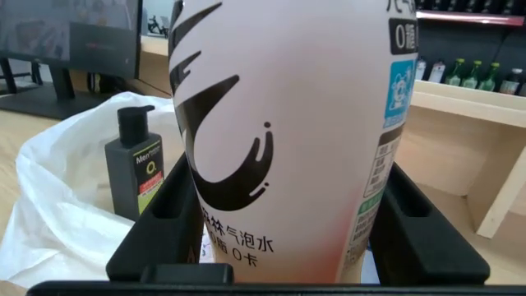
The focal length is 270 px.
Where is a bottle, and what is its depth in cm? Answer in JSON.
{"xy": [288, 131], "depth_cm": 5.8}
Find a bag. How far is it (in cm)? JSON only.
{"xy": [57, 189], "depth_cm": 28.2}
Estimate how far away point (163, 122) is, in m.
0.399
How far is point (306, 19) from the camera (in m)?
0.050
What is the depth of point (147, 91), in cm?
74.6
